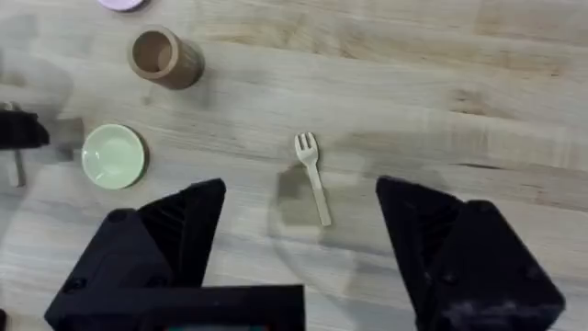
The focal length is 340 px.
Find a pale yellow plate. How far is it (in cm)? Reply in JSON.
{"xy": [113, 151], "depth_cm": 41.5}
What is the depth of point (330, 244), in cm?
40.1
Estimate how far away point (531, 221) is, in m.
0.384
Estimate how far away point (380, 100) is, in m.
0.394
